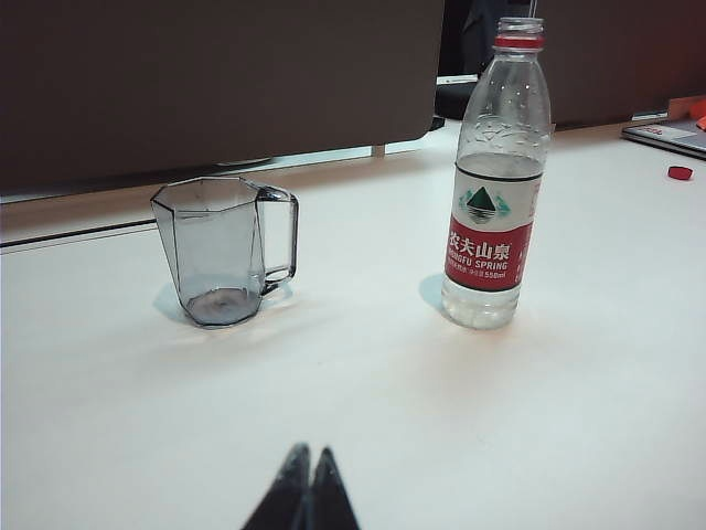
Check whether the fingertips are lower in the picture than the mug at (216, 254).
Yes.
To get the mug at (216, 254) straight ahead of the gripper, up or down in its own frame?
Go down.
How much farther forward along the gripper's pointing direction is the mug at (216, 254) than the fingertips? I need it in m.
Close to 0.267 meters.
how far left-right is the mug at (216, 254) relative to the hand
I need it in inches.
Approximately 4.0 inches to the left.
